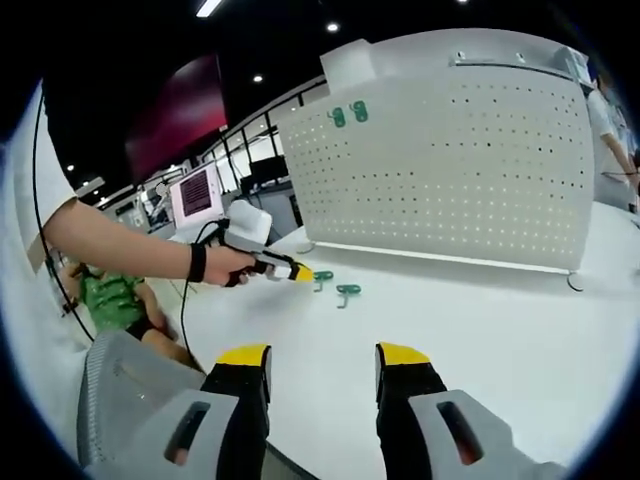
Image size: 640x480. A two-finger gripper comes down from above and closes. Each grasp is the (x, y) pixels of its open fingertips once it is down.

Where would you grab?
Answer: [[327, 294], [372, 290]]

